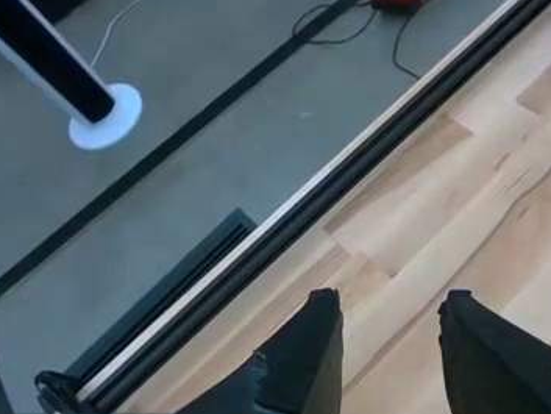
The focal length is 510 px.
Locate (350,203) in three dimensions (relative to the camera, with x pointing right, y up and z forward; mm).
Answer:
(74, 3, 492)

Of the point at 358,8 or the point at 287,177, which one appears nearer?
the point at 287,177

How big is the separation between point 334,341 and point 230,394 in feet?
0.079

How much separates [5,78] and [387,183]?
7.575ft

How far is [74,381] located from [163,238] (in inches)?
45.74

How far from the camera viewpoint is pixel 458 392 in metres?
0.087

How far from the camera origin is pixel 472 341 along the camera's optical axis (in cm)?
7.8

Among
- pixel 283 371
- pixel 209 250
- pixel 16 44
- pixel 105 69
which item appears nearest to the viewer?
pixel 283 371

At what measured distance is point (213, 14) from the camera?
6.866ft

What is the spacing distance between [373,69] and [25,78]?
4.965ft

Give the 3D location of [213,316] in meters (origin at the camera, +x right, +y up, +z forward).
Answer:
(-0.057, -0.103, 0.486)

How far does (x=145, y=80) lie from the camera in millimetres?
2037

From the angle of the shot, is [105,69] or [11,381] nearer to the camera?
[11,381]

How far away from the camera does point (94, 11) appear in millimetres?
2376

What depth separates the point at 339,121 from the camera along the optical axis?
161.3 cm

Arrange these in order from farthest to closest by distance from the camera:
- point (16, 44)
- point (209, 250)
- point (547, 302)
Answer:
point (16, 44), point (209, 250), point (547, 302)

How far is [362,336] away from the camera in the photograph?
0.426 meters

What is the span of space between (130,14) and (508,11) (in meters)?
2.045

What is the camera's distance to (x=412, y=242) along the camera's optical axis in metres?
0.450

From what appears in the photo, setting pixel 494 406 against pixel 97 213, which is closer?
pixel 494 406

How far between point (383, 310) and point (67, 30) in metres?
2.346

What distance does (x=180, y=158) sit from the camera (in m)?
1.779

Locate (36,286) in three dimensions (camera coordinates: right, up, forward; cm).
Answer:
(-76.0, -25.9, 173.6)
